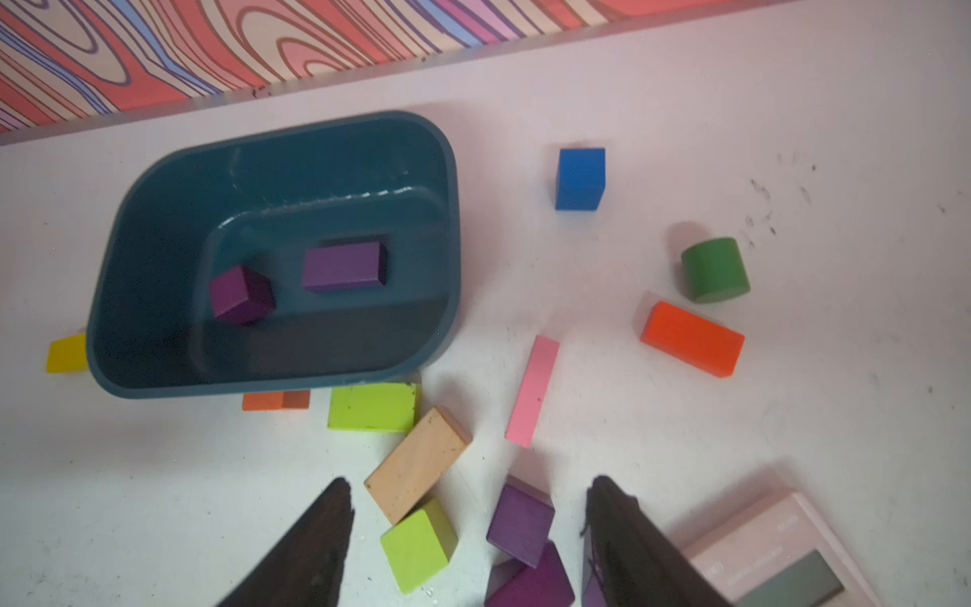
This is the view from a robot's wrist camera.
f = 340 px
Please, the length of the oblong bar at <344, 266>?
(A) 0.06 m
(B) 0.10 m
(C) 0.15 m
-> A
Width across the oblong bar at <344, 266>, please.
(A) 0.03 m
(B) 0.01 m
(C) 0.02 m
-> A
How far does the small cube at <241, 294> sit from the green cylinder at <714, 271>?
(A) 0.49 m
(B) 0.32 m
-> B
What distance is the loose purple cube at <520, 525> from the camera at?
(A) 0.62 m
(B) 0.19 m
(C) 0.10 m
(D) 0.34 m
-> B
Does the blue cube at <580, 178> have a width larger than 0.07 m?
(A) Yes
(B) No
-> B
